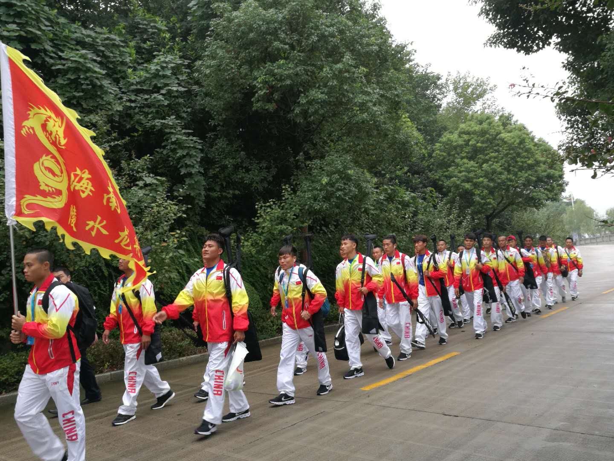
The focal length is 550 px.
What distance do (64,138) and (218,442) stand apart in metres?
3.32

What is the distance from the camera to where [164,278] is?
35.6ft

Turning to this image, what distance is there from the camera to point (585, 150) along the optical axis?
179 inches

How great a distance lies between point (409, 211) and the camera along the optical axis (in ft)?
66.2

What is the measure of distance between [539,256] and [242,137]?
10153mm

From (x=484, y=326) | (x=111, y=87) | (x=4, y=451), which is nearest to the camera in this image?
(x=4, y=451)

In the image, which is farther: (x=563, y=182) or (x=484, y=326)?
(x=563, y=182)

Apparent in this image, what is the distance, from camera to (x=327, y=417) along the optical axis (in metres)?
6.09

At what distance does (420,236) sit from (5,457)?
7.98 m

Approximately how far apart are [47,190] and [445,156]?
96.5 ft

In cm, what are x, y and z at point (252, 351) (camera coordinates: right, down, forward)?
(-61, 135, 610)

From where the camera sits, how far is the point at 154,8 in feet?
66.1

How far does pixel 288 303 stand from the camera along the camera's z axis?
7.15 m

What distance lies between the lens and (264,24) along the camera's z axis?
1505 cm

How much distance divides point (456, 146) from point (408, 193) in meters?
13.0

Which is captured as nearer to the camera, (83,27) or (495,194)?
(83,27)

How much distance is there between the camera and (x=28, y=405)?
4.64 m

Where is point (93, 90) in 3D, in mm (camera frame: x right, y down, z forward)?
(-5382, -3521, 13758)

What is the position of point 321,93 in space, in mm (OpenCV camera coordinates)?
(396, -3798, 15117)

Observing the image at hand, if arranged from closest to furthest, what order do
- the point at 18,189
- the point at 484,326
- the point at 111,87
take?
the point at 18,189, the point at 484,326, the point at 111,87

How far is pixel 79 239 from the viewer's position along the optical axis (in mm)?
4949

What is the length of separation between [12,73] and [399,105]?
50.2ft

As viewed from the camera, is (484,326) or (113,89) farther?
(113,89)
